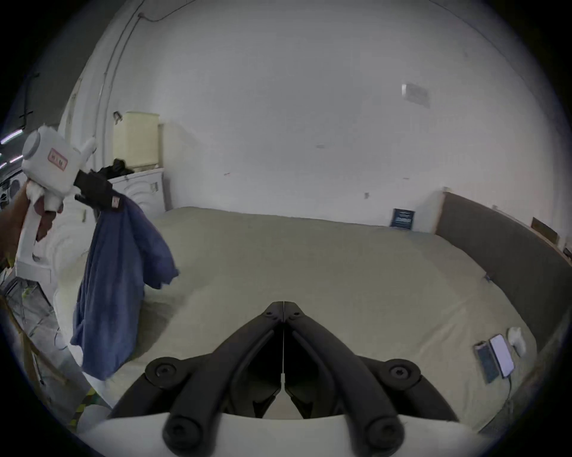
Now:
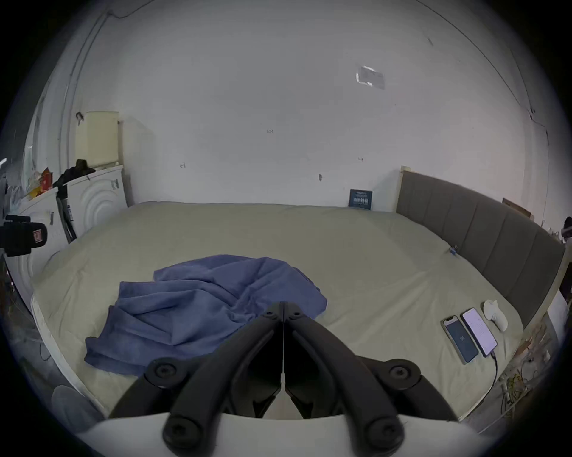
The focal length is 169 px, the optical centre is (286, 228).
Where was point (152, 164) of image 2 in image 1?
[195, 170]
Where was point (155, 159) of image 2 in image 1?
[198, 165]
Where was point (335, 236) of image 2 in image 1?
[383, 259]
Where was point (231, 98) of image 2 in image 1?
[277, 109]
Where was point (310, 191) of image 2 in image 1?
[355, 208]
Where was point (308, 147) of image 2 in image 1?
[355, 164]
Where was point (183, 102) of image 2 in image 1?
[227, 110]
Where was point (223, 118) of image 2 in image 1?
[270, 130]
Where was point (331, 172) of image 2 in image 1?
[376, 190]
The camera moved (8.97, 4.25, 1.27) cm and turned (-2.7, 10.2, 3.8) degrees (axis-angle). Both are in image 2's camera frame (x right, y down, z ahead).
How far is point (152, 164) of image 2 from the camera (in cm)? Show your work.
In image 1: (195, 170)
Lens distortion: too large to triangulate
Depth by eye ≈ 100.3 cm
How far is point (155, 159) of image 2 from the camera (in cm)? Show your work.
In image 1: (198, 165)
Lens distortion: too large to triangulate
Depth by eye ≈ 98.9 cm
